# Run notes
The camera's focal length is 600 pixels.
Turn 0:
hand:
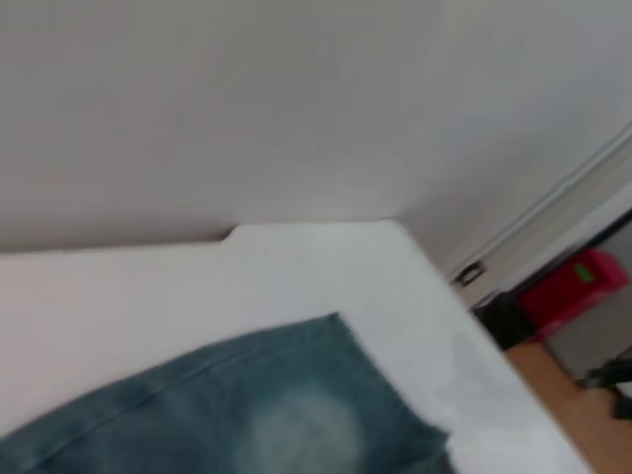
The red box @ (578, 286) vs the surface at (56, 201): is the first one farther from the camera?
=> yep
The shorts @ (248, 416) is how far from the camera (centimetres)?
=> approx. 48.4 cm
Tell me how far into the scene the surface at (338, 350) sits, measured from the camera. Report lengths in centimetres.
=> approx. 62.3 cm
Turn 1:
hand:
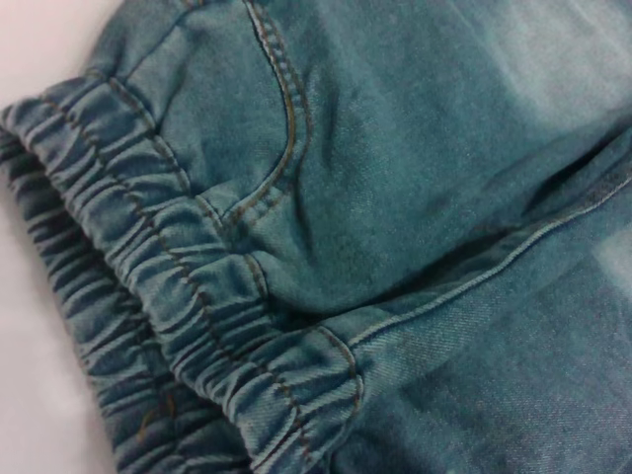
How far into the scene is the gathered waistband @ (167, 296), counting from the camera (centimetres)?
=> approx. 18.7 cm
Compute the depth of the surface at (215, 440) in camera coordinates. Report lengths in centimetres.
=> approx. 19.3 cm
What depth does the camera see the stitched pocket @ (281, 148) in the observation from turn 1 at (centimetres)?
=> approx. 24.3 cm
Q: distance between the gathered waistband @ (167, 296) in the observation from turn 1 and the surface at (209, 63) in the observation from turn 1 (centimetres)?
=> approx. 9.9 cm
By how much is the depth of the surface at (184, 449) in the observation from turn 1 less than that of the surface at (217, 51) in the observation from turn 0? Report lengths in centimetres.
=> 23.7 cm
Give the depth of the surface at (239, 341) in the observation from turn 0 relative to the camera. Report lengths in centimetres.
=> approx. 53.3 cm
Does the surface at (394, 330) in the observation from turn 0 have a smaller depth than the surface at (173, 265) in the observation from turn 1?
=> nope
